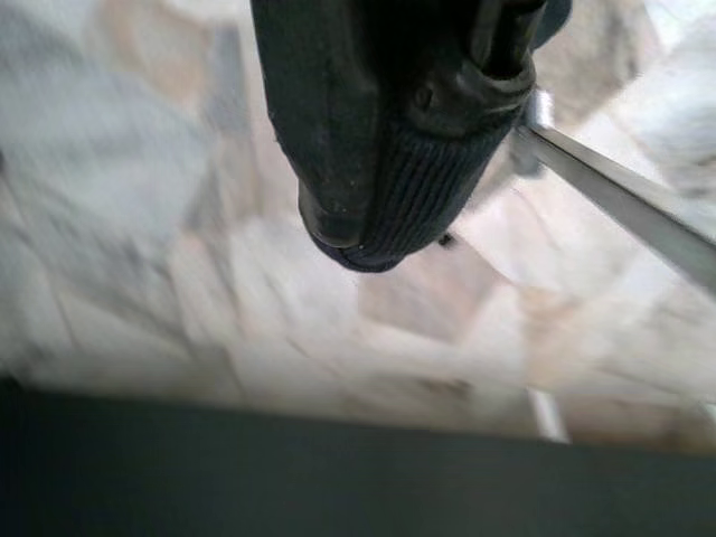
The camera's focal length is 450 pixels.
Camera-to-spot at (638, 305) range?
The spot at (638, 305) sits about 34.5 in away.
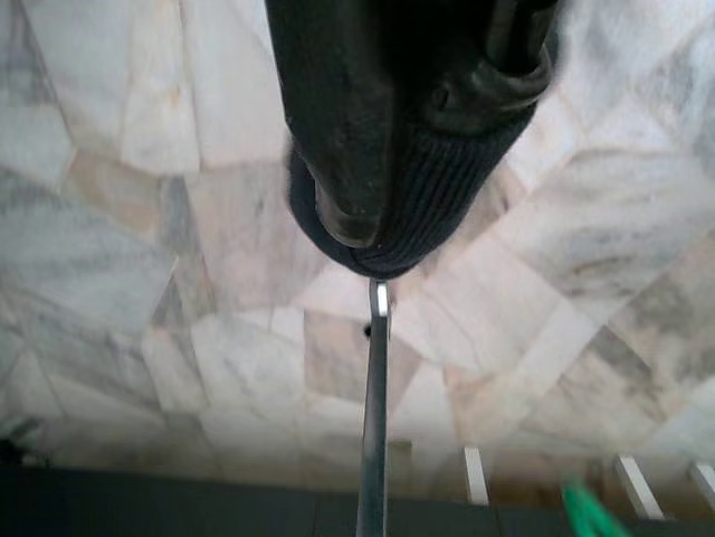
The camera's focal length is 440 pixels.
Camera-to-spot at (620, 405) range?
The spot at (620, 405) sits about 41.0 in away.
